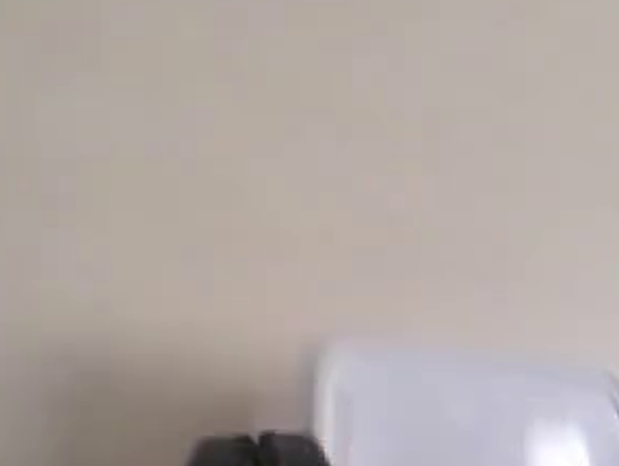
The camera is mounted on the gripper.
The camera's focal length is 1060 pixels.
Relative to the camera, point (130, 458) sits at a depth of 0.433 metres.
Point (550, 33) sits 0.733 metres from the camera.
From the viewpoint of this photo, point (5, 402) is 0.416 metres away.
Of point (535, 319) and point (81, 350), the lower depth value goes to point (81, 350).
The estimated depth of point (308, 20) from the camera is 0.614 metres.
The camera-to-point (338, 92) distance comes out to 0.601 metres.
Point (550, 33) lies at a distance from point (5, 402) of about 0.470 metres.
